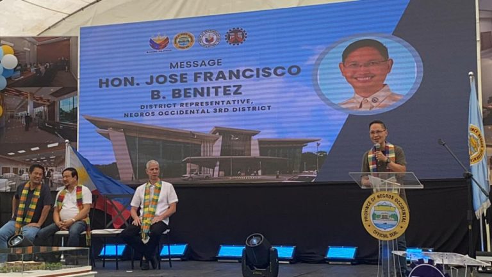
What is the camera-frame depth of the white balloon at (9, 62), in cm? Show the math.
Edges: (1, 61), (18, 61)
Physical size across the line of sight ≈ 20.0 cm
Apparent size = 18 − 1 = 17 px
Focal length ≈ 580 px
Depth = focal length × physical size ÷ apparent size = 580 × 20.0 ÷ 17 = 682.4 cm
